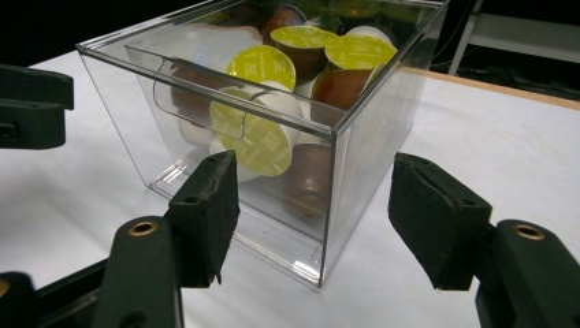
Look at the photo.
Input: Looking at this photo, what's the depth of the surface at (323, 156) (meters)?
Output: 0.110 m
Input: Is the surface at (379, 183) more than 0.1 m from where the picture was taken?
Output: Yes
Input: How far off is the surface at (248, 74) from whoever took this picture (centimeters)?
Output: 21.8 cm
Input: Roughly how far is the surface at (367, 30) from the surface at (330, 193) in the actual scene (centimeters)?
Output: 18.7 cm
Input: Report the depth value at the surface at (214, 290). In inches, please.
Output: 6.8 in
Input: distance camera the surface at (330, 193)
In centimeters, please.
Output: 11.4 cm
